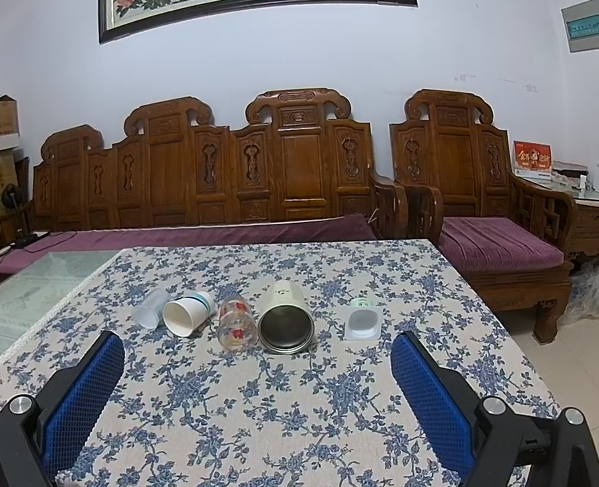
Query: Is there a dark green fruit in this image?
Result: nope
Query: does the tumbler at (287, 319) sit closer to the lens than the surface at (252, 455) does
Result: nope
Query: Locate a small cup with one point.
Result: (362, 321)
